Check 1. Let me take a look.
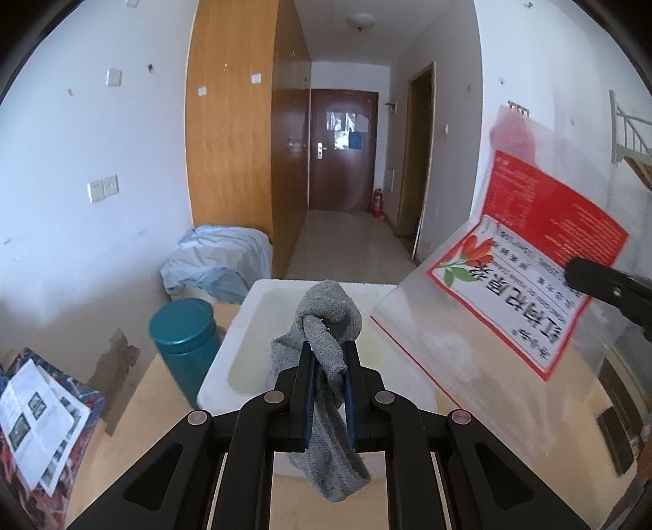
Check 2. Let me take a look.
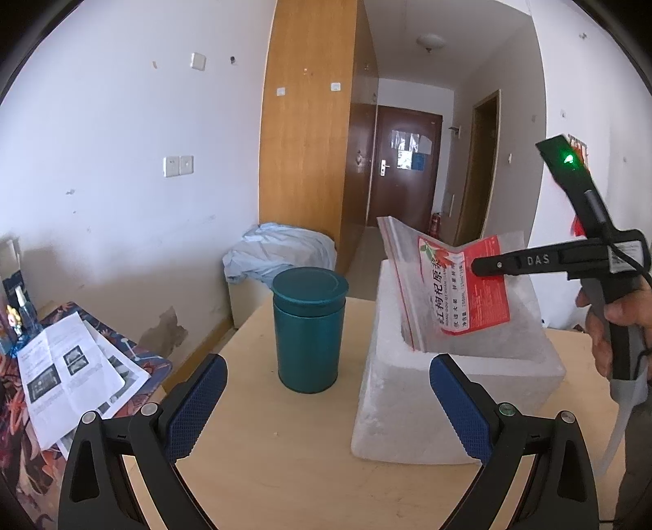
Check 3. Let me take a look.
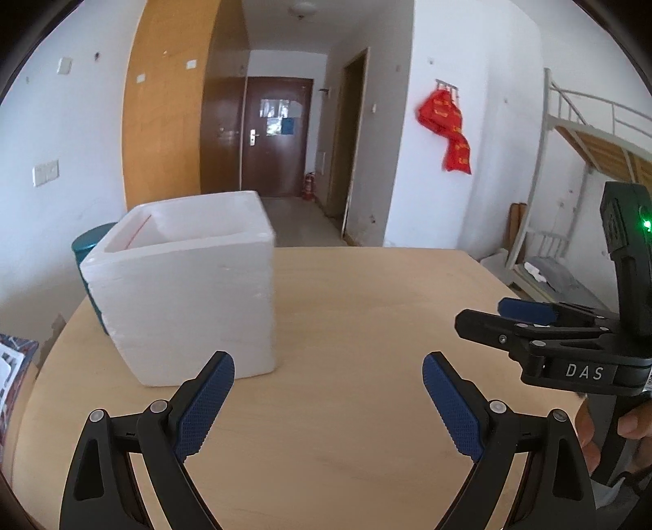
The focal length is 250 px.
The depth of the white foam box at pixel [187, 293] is 18 centimetres.
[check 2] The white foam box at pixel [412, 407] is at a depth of 17 centimetres.
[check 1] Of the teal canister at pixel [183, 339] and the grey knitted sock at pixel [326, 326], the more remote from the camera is the teal canister.
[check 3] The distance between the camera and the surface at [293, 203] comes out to 360 centimetres.
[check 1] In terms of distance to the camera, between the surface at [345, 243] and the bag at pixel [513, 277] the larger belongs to the surface at [345, 243].
